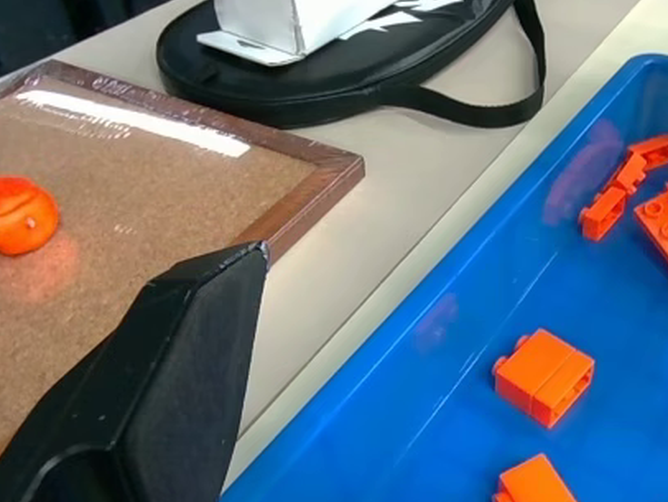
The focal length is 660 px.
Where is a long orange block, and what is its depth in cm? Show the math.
Position in the image: (548, 374)
Edge pixels: (518, 409), (564, 342)
Size in the image = √((564 - 518)² + (409 - 342)²) = 81 px
Physical size ≈ 3.2 cm
Distance = focal length · physical size / size in the image = 660 · 3.2 / 81 = 26.1 cm
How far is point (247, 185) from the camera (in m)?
0.350
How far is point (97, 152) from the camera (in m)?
0.376
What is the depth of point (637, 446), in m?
0.235
